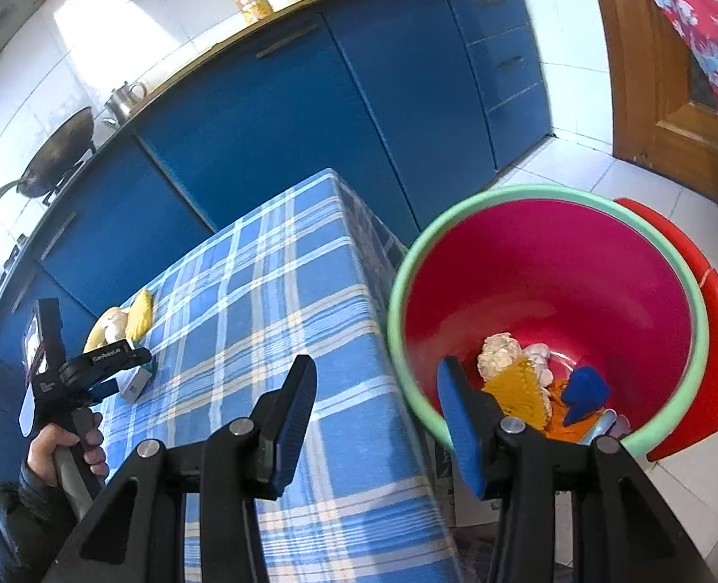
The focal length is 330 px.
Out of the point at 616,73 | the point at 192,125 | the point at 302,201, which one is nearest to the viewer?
the point at 302,201

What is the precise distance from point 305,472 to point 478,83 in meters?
1.06

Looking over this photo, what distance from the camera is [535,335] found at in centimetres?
39.1

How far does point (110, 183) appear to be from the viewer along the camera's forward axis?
20.10 inches

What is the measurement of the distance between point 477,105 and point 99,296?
1.18 meters

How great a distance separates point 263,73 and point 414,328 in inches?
24.31

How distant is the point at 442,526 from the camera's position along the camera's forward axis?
0.436 feet

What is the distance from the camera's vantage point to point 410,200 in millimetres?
926

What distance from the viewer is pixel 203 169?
0.61m

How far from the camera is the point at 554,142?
1.07 meters

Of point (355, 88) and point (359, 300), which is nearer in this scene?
point (359, 300)

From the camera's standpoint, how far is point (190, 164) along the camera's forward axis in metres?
0.59

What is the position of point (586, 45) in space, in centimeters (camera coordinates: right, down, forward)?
(74.8, -82.1, 65.5)

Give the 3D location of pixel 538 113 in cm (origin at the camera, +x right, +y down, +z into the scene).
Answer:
(68.4, -68.6, 99.1)

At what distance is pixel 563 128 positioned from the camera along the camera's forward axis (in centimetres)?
102.4

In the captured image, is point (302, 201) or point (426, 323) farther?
point (302, 201)

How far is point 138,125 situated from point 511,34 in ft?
3.66

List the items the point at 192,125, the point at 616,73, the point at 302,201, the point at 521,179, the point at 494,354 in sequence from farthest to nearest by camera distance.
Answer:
the point at 521,179
the point at 616,73
the point at 192,125
the point at 302,201
the point at 494,354

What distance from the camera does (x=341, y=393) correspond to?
20.5 centimetres

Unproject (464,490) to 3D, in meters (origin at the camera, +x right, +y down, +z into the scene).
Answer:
(0.126, 0.248, 0.337)

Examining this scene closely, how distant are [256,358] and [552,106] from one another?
4.497ft

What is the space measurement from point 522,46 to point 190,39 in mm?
1144

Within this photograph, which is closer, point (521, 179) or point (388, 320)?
point (388, 320)
